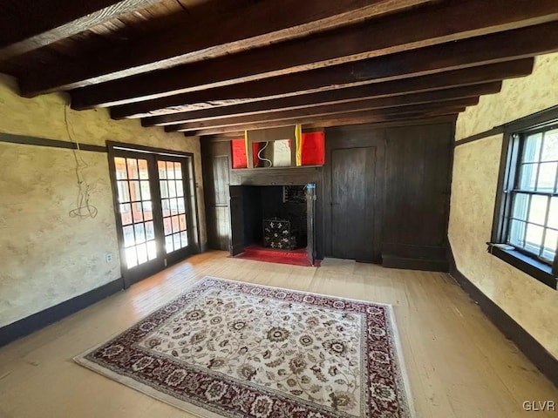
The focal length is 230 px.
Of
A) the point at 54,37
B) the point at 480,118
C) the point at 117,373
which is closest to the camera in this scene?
the point at 54,37

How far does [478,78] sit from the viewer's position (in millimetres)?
2086

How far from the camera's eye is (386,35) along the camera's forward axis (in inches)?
60.9

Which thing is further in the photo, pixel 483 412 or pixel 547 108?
pixel 547 108

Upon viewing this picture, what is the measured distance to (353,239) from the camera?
167 inches

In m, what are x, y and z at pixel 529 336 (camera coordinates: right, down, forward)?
(2.13, 1.08, 1.96)

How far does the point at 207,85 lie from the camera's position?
211 cm

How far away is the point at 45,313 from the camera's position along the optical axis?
2.54 m

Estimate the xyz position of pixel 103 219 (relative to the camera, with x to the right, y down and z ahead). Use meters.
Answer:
(-2.38, 0.14, 3.13)

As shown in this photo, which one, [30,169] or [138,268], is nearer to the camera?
[30,169]

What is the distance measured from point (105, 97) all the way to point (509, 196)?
4392 mm

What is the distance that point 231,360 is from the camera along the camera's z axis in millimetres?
1990

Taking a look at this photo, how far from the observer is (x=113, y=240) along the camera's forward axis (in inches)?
129

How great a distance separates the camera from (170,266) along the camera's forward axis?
424cm

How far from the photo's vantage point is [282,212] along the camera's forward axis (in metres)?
5.29

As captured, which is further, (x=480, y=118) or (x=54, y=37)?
(x=480, y=118)

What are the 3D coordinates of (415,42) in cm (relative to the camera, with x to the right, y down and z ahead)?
(88, -108, 149)

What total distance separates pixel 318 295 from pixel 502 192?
2.34 m

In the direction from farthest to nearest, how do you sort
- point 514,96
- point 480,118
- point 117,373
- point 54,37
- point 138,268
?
point 138,268 → point 480,118 → point 514,96 → point 117,373 → point 54,37

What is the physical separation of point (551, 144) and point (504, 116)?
60 centimetres

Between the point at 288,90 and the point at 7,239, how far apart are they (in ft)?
10.2

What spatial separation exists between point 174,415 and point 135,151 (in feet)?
11.4

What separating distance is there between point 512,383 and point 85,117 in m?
4.98
